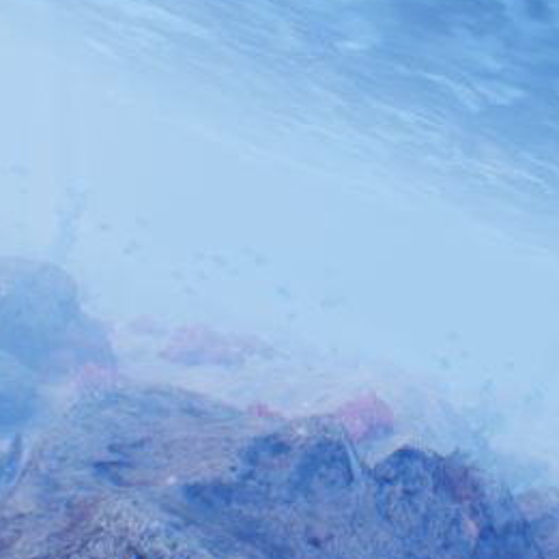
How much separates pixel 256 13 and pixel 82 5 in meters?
14.6

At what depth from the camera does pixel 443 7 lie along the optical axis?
52.1 feet

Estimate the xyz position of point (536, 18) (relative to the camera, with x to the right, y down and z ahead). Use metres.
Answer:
(5.87, -5.95, 14.25)

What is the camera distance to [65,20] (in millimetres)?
40118

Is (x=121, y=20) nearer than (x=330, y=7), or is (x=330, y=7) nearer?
(x=330, y=7)

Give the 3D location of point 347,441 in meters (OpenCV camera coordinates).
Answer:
(0.95, 1.98, 9.36)

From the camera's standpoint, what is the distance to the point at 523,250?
5853 centimetres

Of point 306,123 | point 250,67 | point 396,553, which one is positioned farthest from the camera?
point 306,123

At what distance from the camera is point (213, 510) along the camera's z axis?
316 inches

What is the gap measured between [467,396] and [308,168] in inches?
1178

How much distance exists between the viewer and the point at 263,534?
7.89 meters

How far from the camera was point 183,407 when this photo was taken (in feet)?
38.3

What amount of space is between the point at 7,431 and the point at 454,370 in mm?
60762

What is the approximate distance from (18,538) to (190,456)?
7.00 feet

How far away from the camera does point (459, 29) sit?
16.8 m

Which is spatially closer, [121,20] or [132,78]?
[121,20]

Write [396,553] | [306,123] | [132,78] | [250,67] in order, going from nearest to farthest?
[396,553] < [250,67] < [306,123] < [132,78]

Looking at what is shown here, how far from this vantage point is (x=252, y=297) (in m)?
64.5

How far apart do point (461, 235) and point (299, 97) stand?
37708mm

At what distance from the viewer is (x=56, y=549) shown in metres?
6.63

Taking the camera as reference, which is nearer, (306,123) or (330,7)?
(330,7)

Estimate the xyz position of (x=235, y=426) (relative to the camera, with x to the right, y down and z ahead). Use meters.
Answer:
(-0.48, 1.82, 9.85)

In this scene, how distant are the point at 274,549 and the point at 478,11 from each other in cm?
1270
